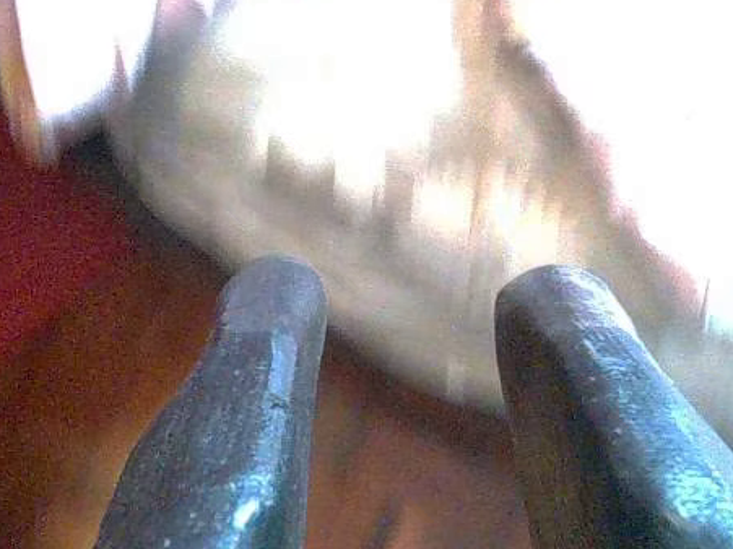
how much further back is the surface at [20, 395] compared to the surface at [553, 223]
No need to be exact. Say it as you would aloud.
Forty-six centimetres.
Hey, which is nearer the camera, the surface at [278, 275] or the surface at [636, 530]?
The surface at [636, 530].
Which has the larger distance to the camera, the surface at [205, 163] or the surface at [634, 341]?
The surface at [205, 163].
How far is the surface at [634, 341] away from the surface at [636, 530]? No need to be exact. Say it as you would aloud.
Three centimetres.
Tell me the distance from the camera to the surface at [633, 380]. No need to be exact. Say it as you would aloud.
Seven centimetres.
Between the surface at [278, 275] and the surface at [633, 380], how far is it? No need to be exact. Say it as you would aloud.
Five centimetres.
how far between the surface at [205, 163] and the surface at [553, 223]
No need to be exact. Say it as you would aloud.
Twenty-two centimetres.
